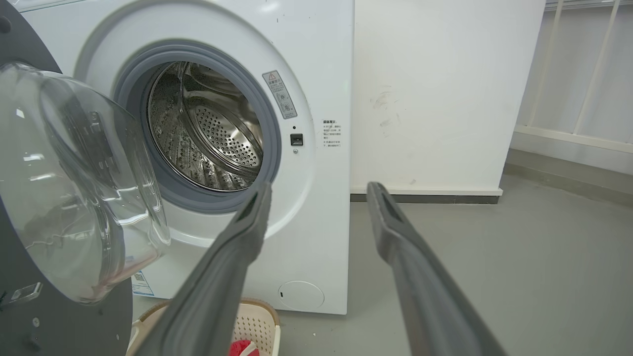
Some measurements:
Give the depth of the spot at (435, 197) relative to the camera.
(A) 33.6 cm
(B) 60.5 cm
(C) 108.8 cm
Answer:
C
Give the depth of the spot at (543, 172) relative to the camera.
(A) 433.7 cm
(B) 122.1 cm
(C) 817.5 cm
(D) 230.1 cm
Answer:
B
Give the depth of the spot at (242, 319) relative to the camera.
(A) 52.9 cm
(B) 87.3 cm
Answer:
A
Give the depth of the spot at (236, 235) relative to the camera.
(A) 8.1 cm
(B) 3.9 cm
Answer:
A
